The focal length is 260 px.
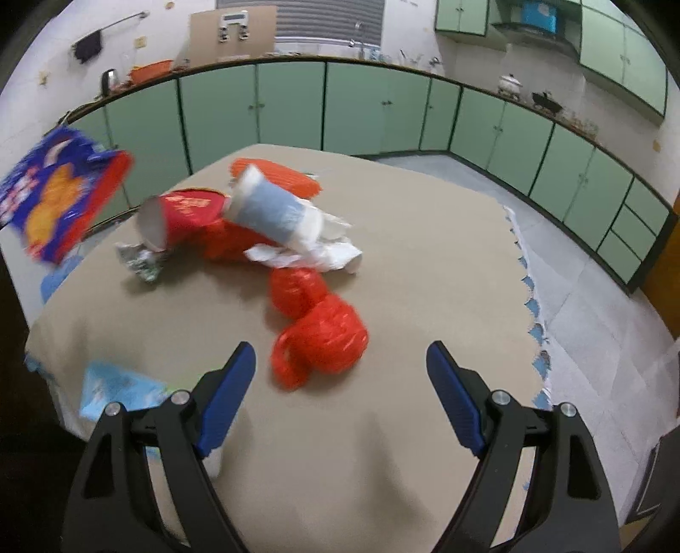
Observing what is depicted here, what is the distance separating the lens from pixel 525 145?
144.1cm

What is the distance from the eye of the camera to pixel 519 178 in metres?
1.610

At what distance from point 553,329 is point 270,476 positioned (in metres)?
1.161

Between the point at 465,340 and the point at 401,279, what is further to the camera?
the point at 401,279

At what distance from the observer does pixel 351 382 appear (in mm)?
168

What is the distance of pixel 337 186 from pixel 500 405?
0.354 metres

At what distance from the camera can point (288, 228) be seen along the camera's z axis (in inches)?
7.36

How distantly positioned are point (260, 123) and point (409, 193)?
1319 millimetres

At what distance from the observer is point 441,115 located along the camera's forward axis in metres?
1.815

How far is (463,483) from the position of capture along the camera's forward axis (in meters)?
0.113

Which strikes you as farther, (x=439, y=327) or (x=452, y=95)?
(x=452, y=95)

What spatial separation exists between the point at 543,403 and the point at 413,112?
210.9 centimetres

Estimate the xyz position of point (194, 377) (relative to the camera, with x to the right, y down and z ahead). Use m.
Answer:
(-0.108, 0.072, 0.157)

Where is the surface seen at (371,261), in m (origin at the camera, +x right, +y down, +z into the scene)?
(0.029, -0.016, 0.255)

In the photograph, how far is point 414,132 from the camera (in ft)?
5.990

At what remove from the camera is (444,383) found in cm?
9.2

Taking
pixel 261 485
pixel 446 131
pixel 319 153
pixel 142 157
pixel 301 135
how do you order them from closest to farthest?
pixel 261 485 < pixel 319 153 < pixel 142 157 < pixel 301 135 < pixel 446 131

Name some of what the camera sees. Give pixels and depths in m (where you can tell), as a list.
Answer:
- crumpled red plastic bag (323, 332): 0.152 m
- red cup (179, 217): 0.192 m
- small wrapper (140, 260): 0.190 m
- paper cup (272, 213): 0.180 m
- beige table (425, 289): 0.232 m
- light blue packet (115, 387)
